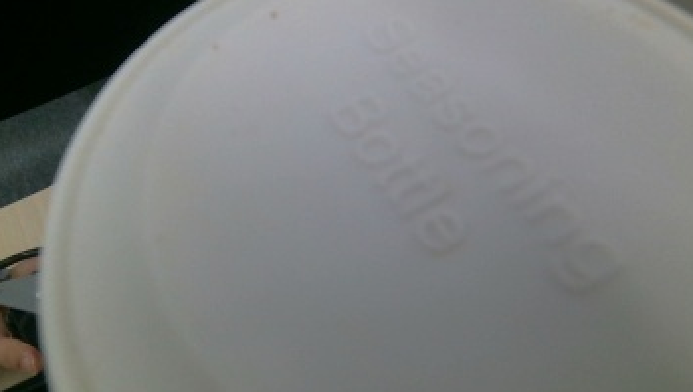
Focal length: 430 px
<question>Find the depth of the point at x=36, y=183. Report lengths in metres. Format: JSON</question>
<answer>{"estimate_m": 1.26}</answer>
<question>Depth of the point at x=18, y=78 from the viewer (metres)? Format: JSON</question>
<answer>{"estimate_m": 1.26}</answer>
<question>Find the distance between the point at x=68, y=76 and the camera. Report lengths in metres. Format: JSON</question>
<answer>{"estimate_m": 1.34}</answer>
<question>Which is further into the scene, the point at x=72, y=121 or the point at x=10, y=282? Format: JSON</question>
<answer>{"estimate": "point at x=72, y=121"}</answer>
<question>From the viewpoint of this shot, is the point at x=60, y=115 under 1 m away? Format: JSON</question>
<answer>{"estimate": false}</answer>
<question>Judging from the image, how far is the point at x=36, y=183 from the point at x=60, y=115 (metres)? Format: JSON</question>
<answer>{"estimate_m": 0.28}</answer>
